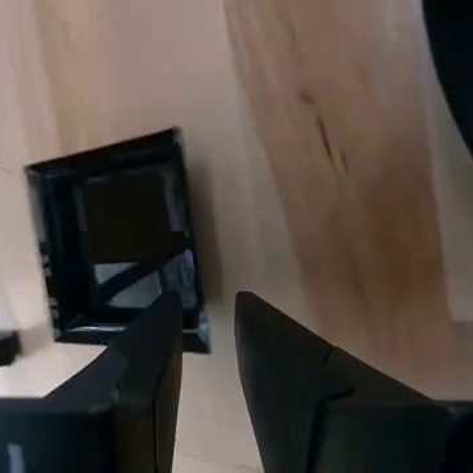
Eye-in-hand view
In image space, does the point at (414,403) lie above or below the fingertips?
Below.
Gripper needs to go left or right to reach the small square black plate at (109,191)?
Left.
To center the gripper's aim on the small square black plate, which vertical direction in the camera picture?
Up.
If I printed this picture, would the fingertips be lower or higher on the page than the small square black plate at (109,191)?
Lower.
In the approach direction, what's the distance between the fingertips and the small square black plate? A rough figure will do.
Approx. 4 centimeters.
